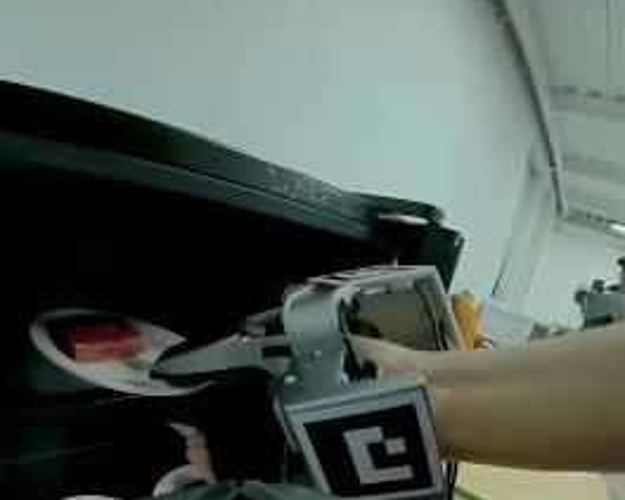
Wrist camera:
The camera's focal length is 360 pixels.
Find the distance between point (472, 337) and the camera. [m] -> 2.34
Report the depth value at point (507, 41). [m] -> 2.39
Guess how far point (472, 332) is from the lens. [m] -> 2.33
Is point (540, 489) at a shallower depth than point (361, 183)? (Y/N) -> Y
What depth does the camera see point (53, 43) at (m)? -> 0.52
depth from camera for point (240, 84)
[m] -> 0.86
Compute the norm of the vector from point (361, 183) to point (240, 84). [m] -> 0.63
